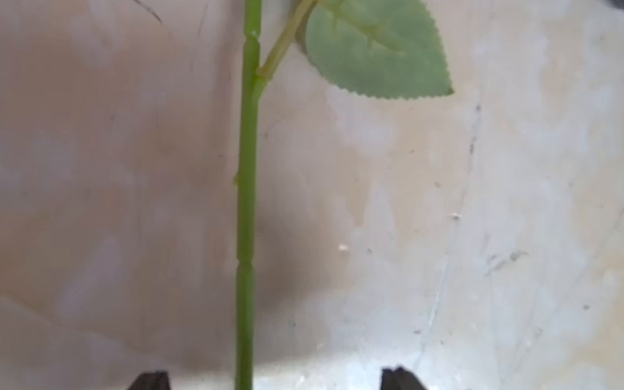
Point (17,113) has a depth from the camera of 4.1 in.
The distance from point (209,310) to point (133,371) is 1.0 in.
The Euclidean distance from point (238,101) to point (186,295) measures 2.2 in.
The image puts point (209,310) at a depth of 4.8 in.
The distance between the lens and point (133,371) is 4.7 in.
From the viewpoint of this photo, point (186,295) is 4.7 in away.
By my estimate, point (355,389) is 5.3 in from the camera.
